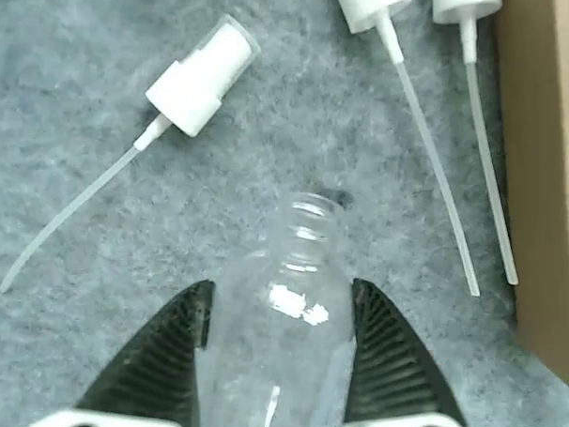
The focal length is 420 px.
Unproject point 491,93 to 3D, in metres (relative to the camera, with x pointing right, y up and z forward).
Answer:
(0.081, 0.047, 0.165)

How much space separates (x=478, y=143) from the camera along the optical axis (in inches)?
6.61

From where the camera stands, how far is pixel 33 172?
17.3 cm

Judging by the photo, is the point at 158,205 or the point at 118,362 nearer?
the point at 118,362

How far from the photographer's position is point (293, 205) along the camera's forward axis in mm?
174

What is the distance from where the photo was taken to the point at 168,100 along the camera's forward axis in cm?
14.8

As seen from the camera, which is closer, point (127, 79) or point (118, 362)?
point (118, 362)

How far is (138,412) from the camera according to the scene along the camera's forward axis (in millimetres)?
78

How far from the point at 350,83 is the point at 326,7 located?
30 millimetres

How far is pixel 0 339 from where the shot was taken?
185 millimetres

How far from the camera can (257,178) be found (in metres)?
0.173

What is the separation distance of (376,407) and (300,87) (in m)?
0.121

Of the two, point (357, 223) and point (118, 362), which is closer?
point (118, 362)

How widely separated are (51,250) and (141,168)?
0.169 ft

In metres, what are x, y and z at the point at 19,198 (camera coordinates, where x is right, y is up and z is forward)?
(-0.107, 0.006, 0.174)

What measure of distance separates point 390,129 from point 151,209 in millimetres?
102

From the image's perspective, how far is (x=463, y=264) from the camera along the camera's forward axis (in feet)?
0.584

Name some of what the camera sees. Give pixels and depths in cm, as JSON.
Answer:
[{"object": "cardboard box", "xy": [546, 177], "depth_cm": 14.1}]
